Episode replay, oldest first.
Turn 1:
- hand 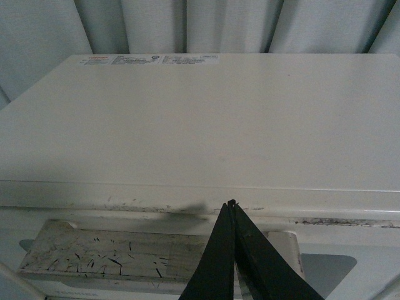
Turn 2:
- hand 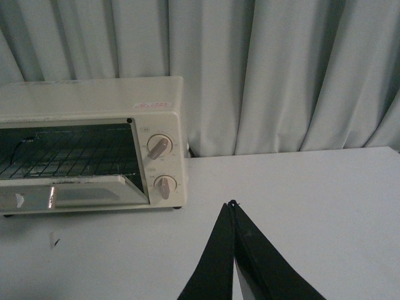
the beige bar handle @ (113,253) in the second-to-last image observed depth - 12.9cm
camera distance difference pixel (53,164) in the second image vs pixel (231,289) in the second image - 41.4cm
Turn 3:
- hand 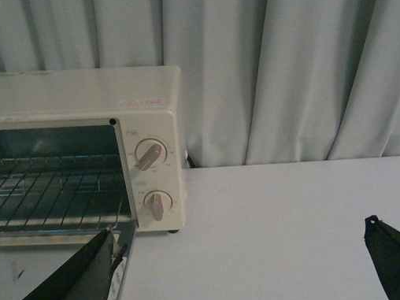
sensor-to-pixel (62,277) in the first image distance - 12.1cm
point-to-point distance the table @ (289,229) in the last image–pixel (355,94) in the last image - 26.7cm
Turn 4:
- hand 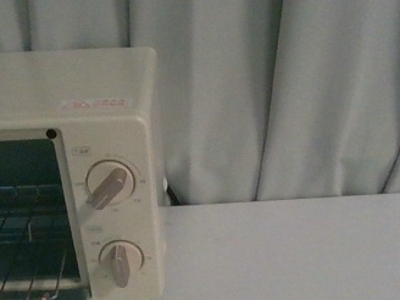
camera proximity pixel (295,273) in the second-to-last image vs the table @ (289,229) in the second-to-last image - pixel (295,273) in the second-to-last image
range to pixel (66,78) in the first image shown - 26.7cm
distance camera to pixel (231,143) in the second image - 60.5cm
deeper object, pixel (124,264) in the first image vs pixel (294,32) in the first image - pixel (294,32) in the first image
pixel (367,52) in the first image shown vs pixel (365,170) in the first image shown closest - pixel (365,170) in the first image shown
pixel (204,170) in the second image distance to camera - 57.7cm
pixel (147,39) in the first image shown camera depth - 30.6cm
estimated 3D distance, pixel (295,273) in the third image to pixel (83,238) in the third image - 27.9cm
